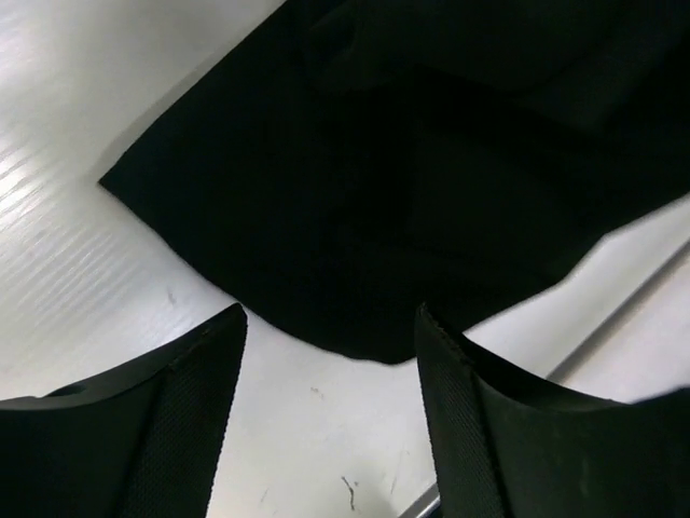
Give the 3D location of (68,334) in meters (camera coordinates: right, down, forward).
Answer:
(-0.116, 0.030, 0.176)

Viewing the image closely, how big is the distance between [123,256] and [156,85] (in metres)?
0.069

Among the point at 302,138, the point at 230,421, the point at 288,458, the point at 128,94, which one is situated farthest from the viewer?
the point at 288,458

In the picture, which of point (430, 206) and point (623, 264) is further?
point (623, 264)

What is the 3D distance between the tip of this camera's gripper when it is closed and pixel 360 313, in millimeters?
78

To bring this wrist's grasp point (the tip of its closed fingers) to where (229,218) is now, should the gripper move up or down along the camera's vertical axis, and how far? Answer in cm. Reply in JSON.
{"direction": "up", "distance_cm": 3.6}

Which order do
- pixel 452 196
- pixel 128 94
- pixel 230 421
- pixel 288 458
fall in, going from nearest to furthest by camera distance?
pixel 128 94, pixel 452 196, pixel 230 421, pixel 288 458

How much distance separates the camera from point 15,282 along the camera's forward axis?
0.160m

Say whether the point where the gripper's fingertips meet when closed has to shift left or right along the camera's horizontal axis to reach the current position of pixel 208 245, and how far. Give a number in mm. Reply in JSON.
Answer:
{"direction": "left", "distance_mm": 53}

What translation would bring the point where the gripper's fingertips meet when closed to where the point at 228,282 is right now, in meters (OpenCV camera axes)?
(-0.048, -0.008, 0.045)

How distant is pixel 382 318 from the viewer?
0.228 meters

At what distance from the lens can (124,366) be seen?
91mm

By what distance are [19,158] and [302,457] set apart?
21.4 centimetres

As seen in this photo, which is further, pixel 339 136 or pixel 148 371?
pixel 339 136

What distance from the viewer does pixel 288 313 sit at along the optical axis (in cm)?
21.4

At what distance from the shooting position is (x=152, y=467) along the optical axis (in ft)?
0.258

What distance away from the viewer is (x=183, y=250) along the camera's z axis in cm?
18.1

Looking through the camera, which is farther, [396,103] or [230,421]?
[230,421]

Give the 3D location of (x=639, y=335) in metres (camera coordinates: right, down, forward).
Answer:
(0.271, 0.066, 0.385)

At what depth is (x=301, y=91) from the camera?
17.2 centimetres

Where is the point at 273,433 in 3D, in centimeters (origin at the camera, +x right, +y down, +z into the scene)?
(-4.2, 9.9, 24.5)

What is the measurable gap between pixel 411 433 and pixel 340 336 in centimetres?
11.9

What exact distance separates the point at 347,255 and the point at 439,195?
5.3 centimetres

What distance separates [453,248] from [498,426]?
15.6 cm

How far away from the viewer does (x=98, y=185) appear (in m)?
0.160

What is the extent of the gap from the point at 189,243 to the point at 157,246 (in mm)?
13

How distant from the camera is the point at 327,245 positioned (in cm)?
20.6
